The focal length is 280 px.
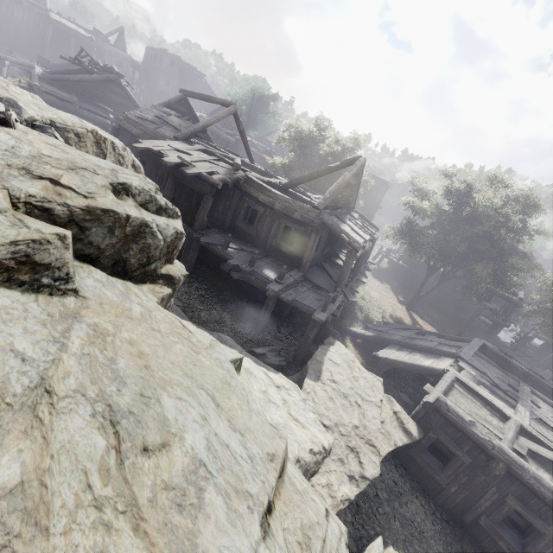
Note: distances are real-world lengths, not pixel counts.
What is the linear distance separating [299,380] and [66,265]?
8037 mm

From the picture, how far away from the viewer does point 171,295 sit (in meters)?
5.82

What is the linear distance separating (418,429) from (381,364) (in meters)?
3.53

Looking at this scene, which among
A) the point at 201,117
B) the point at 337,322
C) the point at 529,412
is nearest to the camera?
the point at 529,412

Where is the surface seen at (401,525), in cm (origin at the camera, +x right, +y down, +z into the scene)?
(362, 723, 802)

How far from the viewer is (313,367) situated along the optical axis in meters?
9.58

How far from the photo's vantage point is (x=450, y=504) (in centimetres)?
893

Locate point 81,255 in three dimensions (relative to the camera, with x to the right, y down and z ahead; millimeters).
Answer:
(-2480, -269, 3520)

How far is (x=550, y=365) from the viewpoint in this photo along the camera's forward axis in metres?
28.7

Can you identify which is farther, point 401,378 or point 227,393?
point 401,378

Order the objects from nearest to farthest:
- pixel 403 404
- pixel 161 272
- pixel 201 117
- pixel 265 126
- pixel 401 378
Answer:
pixel 161 272 < pixel 403 404 < pixel 401 378 < pixel 201 117 < pixel 265 126

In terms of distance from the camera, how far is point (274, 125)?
49.8 metres

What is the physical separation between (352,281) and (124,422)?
15.7 meters

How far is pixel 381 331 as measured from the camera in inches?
675

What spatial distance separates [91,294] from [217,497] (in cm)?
235

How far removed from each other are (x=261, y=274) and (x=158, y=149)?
773 centimetres

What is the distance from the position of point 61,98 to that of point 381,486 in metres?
30.6

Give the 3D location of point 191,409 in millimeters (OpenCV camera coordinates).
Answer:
(-618, 969, 2008)

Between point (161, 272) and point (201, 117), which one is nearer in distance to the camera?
point (161, 272)

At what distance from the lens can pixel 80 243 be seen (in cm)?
346

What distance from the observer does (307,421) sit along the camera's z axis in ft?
24.5

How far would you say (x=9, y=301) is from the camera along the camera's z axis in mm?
1938
